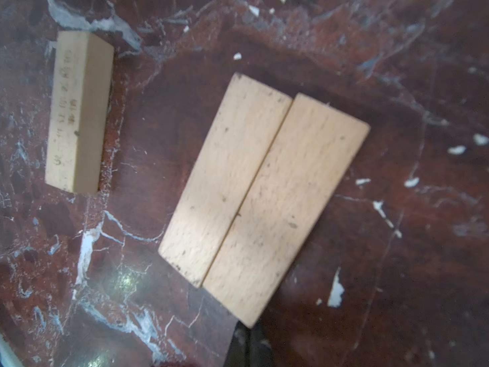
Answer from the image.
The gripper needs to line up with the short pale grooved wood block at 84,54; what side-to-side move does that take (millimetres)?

Compared with the fingertips, the short pale grooved wood block at 84,54 sits off to the side by 77mm left.

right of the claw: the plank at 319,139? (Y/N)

Y

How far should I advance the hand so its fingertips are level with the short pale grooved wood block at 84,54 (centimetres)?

Along where the gripper points, the separation between its tips and the short pale grooved wood block at 84,54 is 7cm.

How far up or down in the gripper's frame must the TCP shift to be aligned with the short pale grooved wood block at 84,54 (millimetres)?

The TCP, moving up or down in the gripper's frame to center on the short pale grooved wood block at 84,54, needs to go 98mm up.

